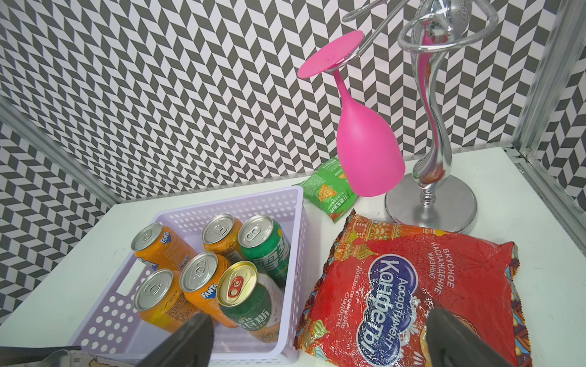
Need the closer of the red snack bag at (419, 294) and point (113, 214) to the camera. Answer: Closer: the red snack bag at (419, 294)
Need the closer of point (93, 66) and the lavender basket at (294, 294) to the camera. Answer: Closer: the lavender basket at (294, 294)
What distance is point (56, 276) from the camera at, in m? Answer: Maybe 0.59m.
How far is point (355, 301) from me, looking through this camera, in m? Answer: Maybe 0.28m.
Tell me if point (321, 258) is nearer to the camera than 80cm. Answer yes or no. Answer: Yes
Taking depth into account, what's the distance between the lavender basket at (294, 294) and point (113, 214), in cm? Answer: I'd say 70cm.
